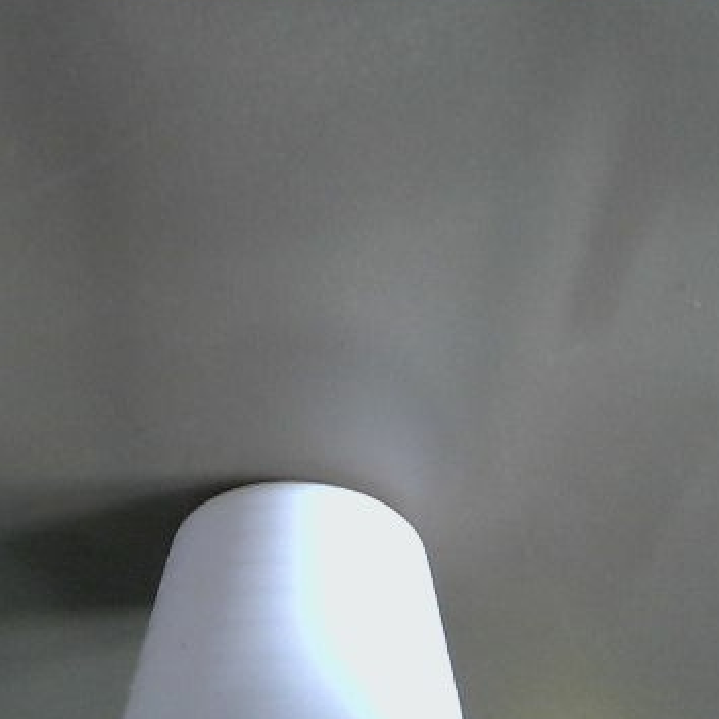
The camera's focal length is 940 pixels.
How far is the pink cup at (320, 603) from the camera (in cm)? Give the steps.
Real size ≈ 5.9 cm
Edges: (154, 603), (438, 603)
Size in pixels = 438 - 154 = 284 px
Distance from the camera = focal length * real size / size in pixels = 940 * 5.9 / 284 = 19.5 cm
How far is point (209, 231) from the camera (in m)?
0.155
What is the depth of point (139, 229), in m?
0.155
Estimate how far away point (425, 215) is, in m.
0.150
